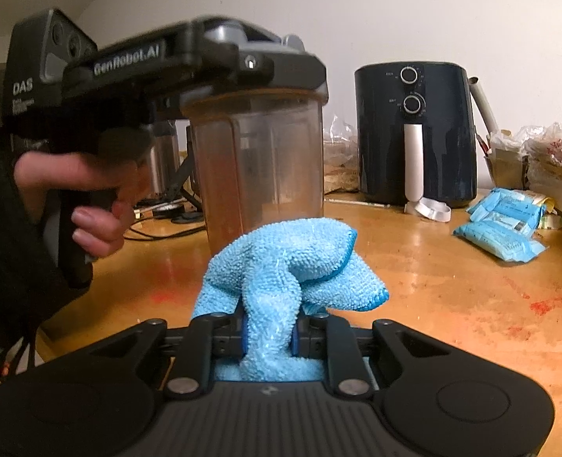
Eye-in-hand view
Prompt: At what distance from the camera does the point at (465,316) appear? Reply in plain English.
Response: The point at (465,316) is at a depth of 186 millimeters.

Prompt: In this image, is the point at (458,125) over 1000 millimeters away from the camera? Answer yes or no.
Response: No.

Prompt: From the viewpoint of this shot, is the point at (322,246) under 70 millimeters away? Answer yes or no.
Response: No.

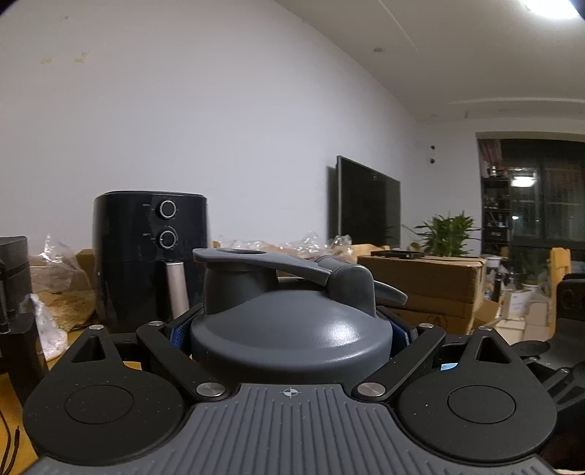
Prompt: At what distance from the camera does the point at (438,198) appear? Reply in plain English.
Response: The point at (438,198) is at a depth of 2793 millimeters.

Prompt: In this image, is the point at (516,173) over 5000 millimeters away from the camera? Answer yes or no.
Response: No.

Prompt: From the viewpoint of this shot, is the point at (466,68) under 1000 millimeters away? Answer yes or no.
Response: No.

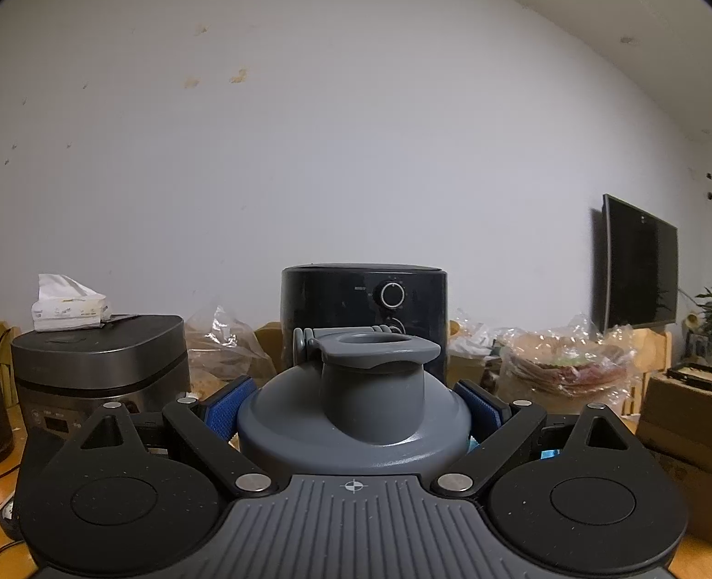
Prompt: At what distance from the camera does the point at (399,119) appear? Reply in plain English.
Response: The point at (399,119) is at a depth of 901 millimeters.

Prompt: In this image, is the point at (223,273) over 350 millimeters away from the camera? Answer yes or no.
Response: Yes.

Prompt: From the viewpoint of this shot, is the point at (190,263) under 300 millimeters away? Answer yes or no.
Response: No.

